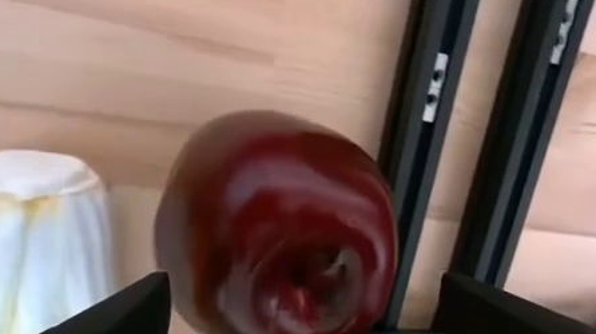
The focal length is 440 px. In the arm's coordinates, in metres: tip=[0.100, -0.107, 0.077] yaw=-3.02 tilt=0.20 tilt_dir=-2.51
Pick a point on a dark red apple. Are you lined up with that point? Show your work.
Dark red apple: at (277, 233)
Going straight down, the gripper lands at: (306, 274)
Offset right in the image ≈ -0.009 m
Offset up in the image ≈ 0.012 m
Image right, in the arm's axes = (cos(yaw), sin(yaw)) = (cos(-3.02), sin(-3.02)) = (-0.993, -0.121)
Image up, in the arm's axes = (-sin(yaw), cos(yaw)) = (0.121, -0.993)
Move = offset right * image right + offset up * image up = -0.009 * (-0.993, -0.121) + 0.012 * (0.121, -0.993) = (0.010, -0.011) m
Goal = tip + move = (0.100, -0.107) + (0.010, -0.011) = (0.110, -0.118) m
Length of the move = sqrt(0.010^2 + (-0.011)^2) = 0.015 m
Lined up (within 0.02 m)? 0.015 < 0.02, so yes
